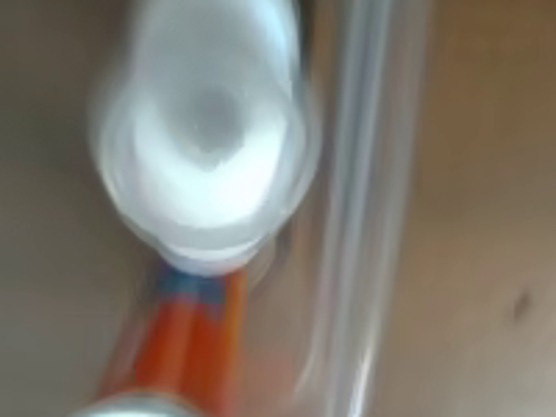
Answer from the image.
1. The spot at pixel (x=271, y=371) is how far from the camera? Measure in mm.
About 292 mm.
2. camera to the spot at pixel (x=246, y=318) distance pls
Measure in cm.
About 28.9 cm.
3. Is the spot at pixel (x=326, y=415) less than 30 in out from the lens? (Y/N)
Y.
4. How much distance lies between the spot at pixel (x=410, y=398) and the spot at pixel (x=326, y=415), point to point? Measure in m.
About 0.028 m.
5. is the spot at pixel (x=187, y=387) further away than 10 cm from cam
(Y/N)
Y.
